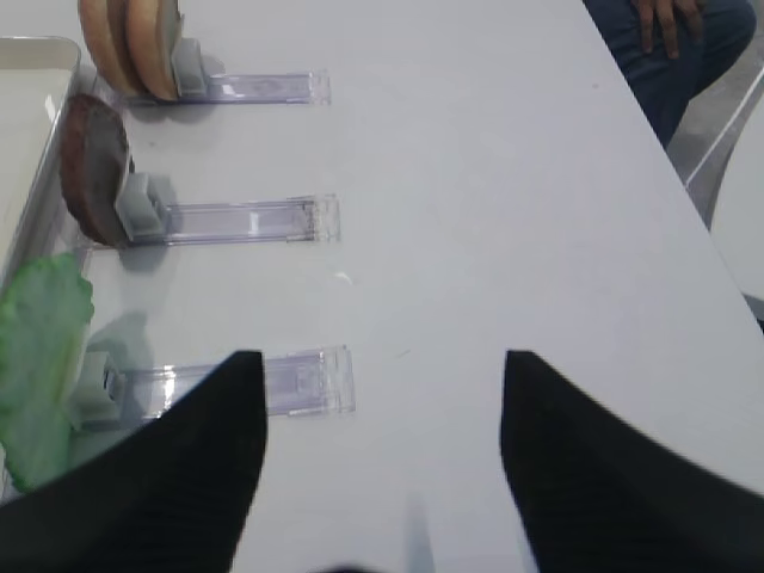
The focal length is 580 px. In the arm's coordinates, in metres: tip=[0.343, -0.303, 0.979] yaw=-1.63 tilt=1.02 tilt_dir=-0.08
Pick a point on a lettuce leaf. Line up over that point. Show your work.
Lettuce leaf: at (42, 346)
Going straight down, the gripper lands at: (368, 570)
Gap right in the picture ≈ -0.149 m
Gap up in the picture ≈ 0.077 m
Picture right, in the arm's axes = (cos(yaw), sin(yaw)) = (cos(-1.63), sin(-1.63)) = (-0.059, -0.998)
Picture up, in the arm's axes = (-sin(yaw), cos(yaw)) = (0.998, -0.059)
Move = gap right × picture right + gap up × picture up = -0.149 × (-0.059, -0.998) + 0.077 × (0.998, -0.059) = (0.086, 0.144) m
New position = tip + move = (0.343, -0.303) + (0.086, 0.144) = (0.429, -0.159) m
Length of the move = √(0.086² + 0.144²) = 0.168 m
Lined up to begin with (within 0.02 m)? 0.168 ≥ 0.02, so no
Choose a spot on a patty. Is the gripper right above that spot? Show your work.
Patty: at (92, 167)
Going straight down, the gripper lands at: (368, 570)
Gap right in the picture ≈ -0.158 m
Gap up in the picture ≈ 0.189 m
Picture right, in the arm's axes = (cos(yaw), sin(yaw)) = (cos(-1.63), sin(-1.63)) = (-0.059, -0.998)
Picture up, in the arm's axes = (-sin(yaw), cos(yaw)) = (0.998, -0.059)
Move = gap right × picture right + gap up × picture up = -0.158 × (-0.059, -0.998) + 0.189 × (0.998, -0.059) = (0.198, 0.147) m
New position = tip + move = (0.343, -0.303) + (0.198, 0.147) = (0.541, -0.156) m
Length of the move = √(0.198² + 0.147²) = 0.247 m
Lined up (within 0.02 m)? 0.247 ≥ 0.02, so no
